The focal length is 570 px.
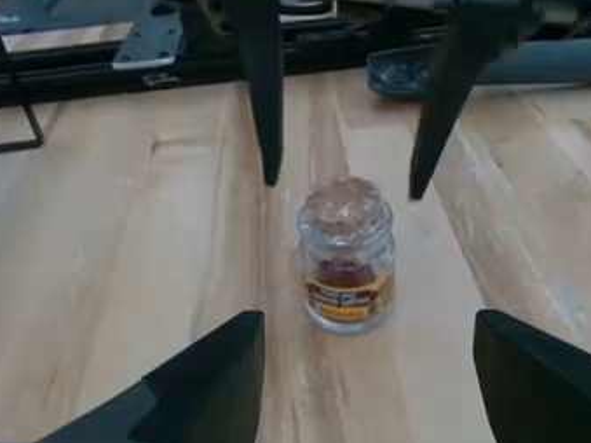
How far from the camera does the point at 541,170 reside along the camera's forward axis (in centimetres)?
33.3

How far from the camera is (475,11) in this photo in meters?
0.204

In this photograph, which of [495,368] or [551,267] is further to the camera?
[551,267]

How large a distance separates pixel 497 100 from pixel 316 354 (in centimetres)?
26.2

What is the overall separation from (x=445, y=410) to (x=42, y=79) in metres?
0.424

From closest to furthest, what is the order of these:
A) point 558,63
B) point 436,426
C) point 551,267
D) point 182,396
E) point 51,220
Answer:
point 182,396 < point 436,426 < point 551,267 < point 51,220 < point 558,63

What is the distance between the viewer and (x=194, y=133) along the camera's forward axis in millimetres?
416

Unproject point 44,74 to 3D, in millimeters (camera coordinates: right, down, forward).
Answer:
(-212, -124, 493)

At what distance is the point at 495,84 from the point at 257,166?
19.9cm

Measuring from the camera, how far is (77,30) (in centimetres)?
62.9

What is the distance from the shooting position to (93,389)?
240 millimetres

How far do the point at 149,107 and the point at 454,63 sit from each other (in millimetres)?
303

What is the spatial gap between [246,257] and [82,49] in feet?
1.067

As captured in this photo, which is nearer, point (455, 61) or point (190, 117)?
point (455, 61)

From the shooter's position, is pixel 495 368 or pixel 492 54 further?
pixel 492 54

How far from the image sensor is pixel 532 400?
8.1 cm

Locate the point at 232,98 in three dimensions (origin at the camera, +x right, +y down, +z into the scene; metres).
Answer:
(-0.049, -0.097, 0.455)

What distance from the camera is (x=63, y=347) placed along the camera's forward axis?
0.262 meters

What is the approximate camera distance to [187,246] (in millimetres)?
312

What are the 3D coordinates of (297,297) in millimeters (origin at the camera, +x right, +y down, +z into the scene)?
(1, 37, 271)

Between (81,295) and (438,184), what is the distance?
207 mm

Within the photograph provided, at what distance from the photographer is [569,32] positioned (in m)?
0.227

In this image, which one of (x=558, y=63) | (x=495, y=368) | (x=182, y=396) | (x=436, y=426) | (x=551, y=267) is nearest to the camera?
(x=182, y=396)
